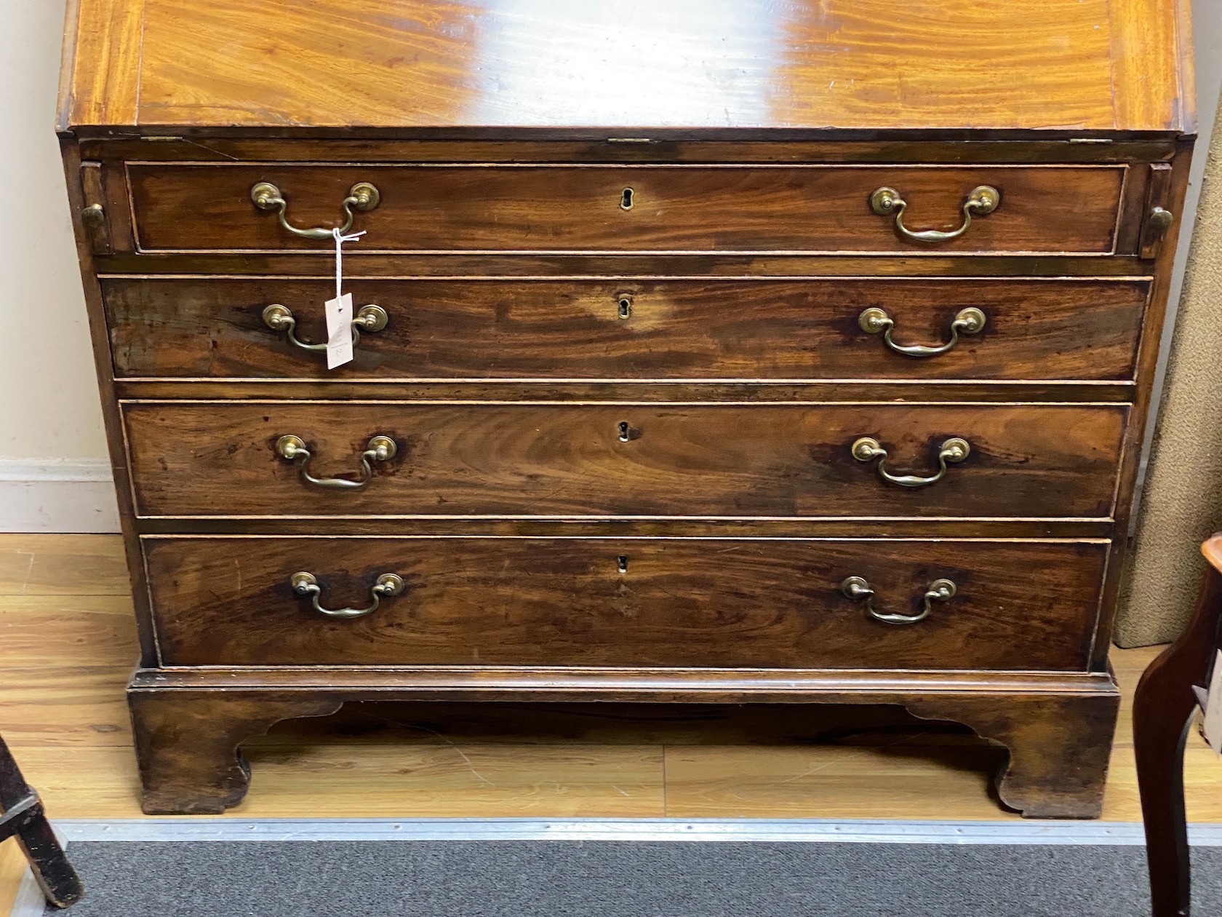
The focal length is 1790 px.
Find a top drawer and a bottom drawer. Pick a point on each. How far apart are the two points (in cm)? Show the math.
Top drawer: at (633, 207), depth ≈ 163.8 cm
Bottom drawer: at (621, 603), depth ≈ 180.4 cm
Gap in the image plane ≈ 37.6 cm
Depth gap = 180.4 − 163.8 = 16.6 cm
Distance = √(gap in the image plane² + depth gap²) = √(37.6² + 16.6²) = 41.1 cm
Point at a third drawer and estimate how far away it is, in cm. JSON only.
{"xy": [627, 458], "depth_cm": 173.8}
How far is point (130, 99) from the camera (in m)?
1.607
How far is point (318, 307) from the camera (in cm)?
167.1
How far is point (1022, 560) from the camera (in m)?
1.766
